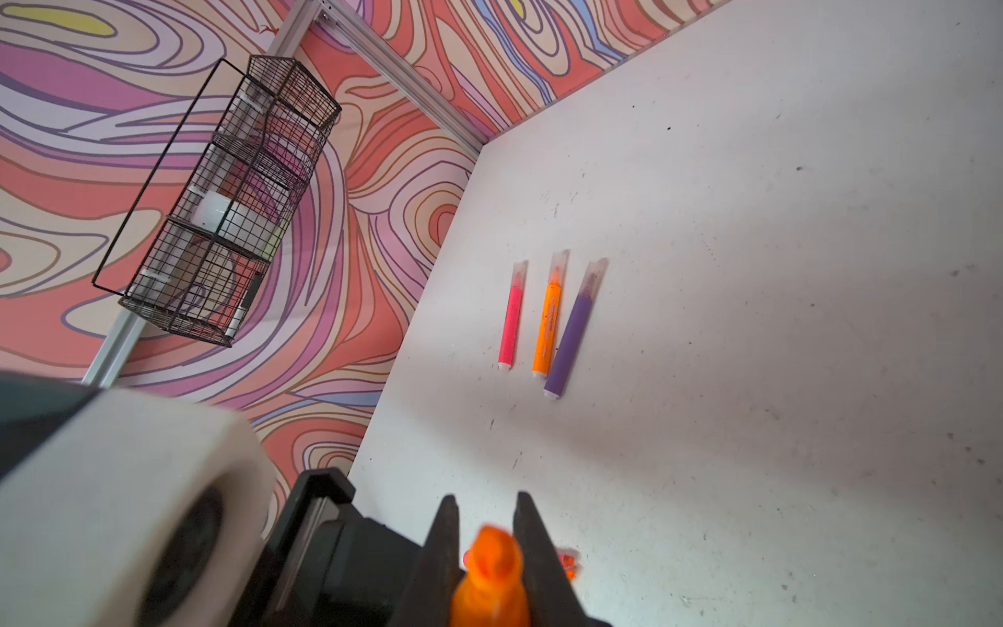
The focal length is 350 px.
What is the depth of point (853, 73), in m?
0.25
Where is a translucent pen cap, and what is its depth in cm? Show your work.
Location: (597, 266)
Endpoints: (586, 297), (600, 259)
Size in the image = sqrt((600 - 586)^2 + (297 - 259)^2) = 40 px
Real size ≈ 4.0 cm
Depth = focal length * real size / size in the image = 350 * 4.0 / 40 = 35.0 cm
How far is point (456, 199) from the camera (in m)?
0.79
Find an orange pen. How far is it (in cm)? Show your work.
Location: (559, 264)
Endpoints: (539, 377), (561, 251)
Size in the image = sqrt((561 - 539)^2 + (377 - 251)^2) = 128 px
Real size ≈ 14.0 cm
Depth = focal length * real size / size in the image = 350 * 14.0 / 128 = 38.3 cm
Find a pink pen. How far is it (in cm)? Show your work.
Location: (506, 356)
Endpoints: (504, 369), (520, 262)
Size in the image = sqrt((520 - 504)^2 + (369 - 262)^2) = 108 px
Real size ≈ 13.6 cm
Depth = focal length * real size / size in the image = 350 * 13.6 / 108 = 44.1 cm
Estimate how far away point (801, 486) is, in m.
0.19
